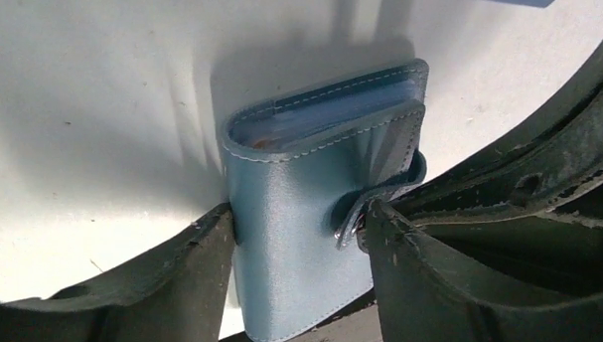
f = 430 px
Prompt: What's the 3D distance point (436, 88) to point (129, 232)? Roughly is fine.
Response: 12 centimetres.

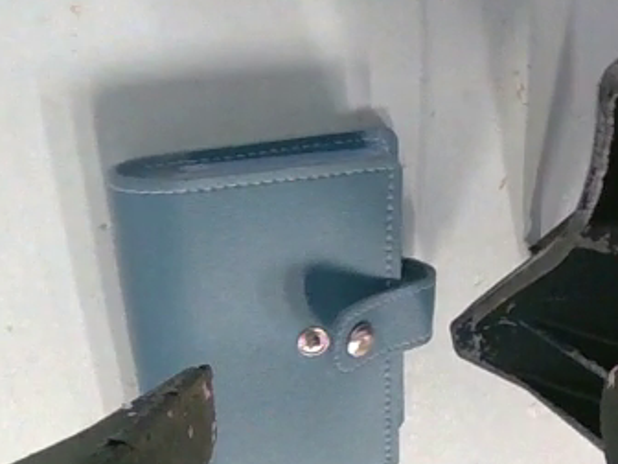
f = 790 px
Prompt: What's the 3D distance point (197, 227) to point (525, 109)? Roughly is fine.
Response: 10 centimetres.

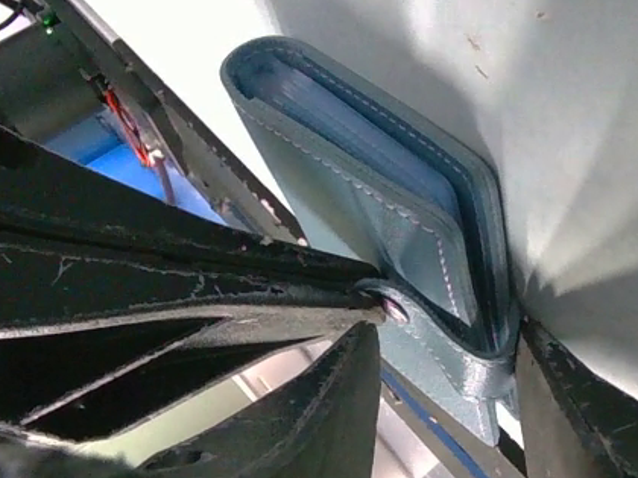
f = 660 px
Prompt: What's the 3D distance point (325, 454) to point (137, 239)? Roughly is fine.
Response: 7 centimetres.

